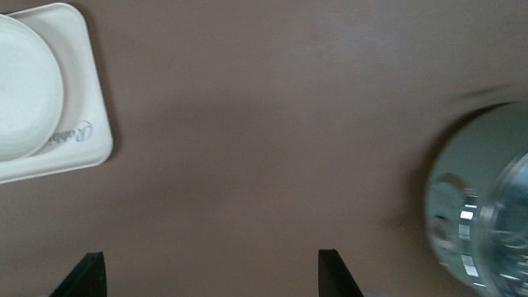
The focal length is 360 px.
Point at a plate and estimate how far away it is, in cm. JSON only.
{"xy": [13, 117], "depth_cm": 49.4}
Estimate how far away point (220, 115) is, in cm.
47.6
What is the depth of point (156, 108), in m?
0.482
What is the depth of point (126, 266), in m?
0.510
